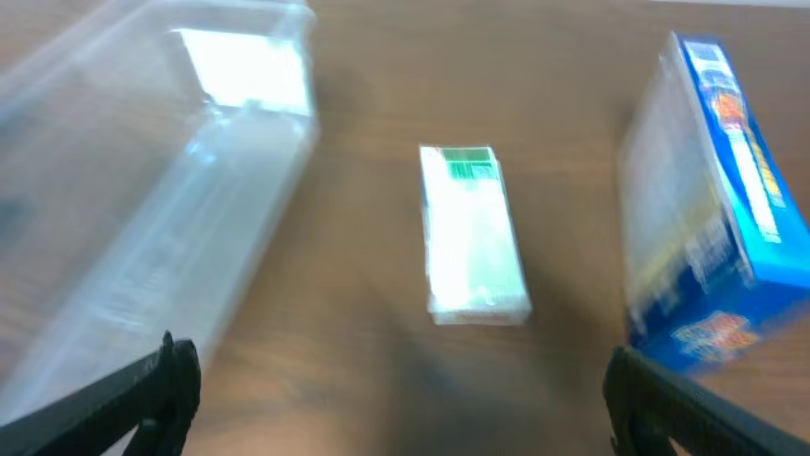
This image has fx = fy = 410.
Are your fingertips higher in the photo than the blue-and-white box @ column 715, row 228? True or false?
False.
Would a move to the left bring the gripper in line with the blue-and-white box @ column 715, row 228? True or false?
False
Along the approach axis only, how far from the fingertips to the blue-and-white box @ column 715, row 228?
I'd say 3.4in.
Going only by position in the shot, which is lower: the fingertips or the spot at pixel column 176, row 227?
The fingertips are lower in the shot.
